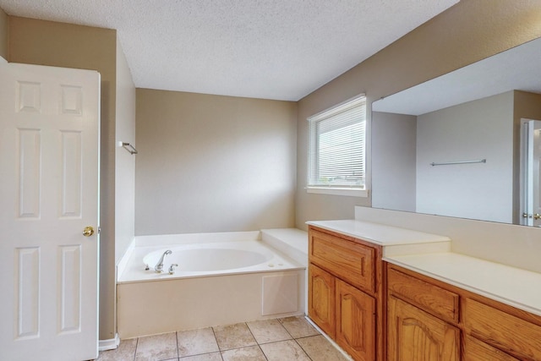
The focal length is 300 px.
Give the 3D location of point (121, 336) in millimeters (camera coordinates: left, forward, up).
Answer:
(1136, 2291, -1184)

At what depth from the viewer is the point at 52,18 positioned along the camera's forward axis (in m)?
2.03

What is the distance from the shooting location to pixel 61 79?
193 cm

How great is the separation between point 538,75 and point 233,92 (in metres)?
2.88

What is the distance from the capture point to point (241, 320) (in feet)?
8.39

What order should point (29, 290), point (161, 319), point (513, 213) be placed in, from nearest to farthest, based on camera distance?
point (513, 213) → point (29, 290) → point (161, 319)

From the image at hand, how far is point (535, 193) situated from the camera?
4.70 ft

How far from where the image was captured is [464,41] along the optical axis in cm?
175

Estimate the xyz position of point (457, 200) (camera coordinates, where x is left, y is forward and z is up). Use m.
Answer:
(-1.11, 1.79, -0.12)

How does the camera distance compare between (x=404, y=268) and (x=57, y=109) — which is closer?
(x=404, y=268)

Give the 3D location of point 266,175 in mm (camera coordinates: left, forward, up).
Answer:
(50, 3969, 67)

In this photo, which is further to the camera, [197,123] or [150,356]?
[197,123]

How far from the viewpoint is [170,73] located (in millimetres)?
3041

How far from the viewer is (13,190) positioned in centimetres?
185

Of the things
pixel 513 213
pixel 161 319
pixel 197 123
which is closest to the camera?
pixel 513 213

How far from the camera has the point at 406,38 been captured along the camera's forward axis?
2.18 metres

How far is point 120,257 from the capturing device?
97.6 inches

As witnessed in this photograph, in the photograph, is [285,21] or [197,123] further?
[197,123]

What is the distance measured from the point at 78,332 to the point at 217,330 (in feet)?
3.19

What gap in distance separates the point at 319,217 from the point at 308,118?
4.01 feet

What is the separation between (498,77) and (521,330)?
1278 millimetres

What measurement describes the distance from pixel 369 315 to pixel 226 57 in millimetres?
2281

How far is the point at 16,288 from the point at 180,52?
6.71 feet
